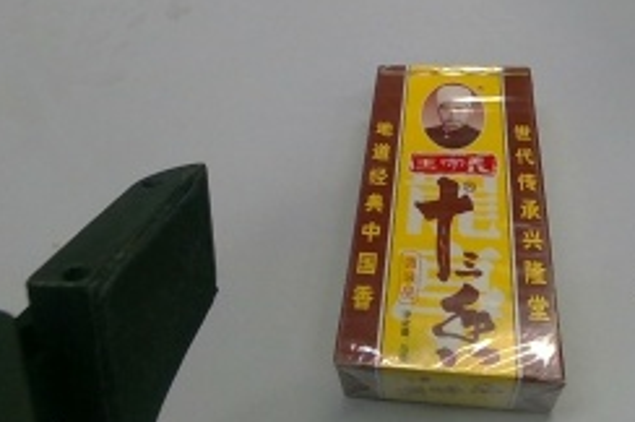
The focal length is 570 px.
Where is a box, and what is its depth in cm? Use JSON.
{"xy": [448, 339], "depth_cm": 14.9}
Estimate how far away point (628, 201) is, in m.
0.200
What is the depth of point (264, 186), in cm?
21.8
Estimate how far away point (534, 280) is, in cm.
15.8
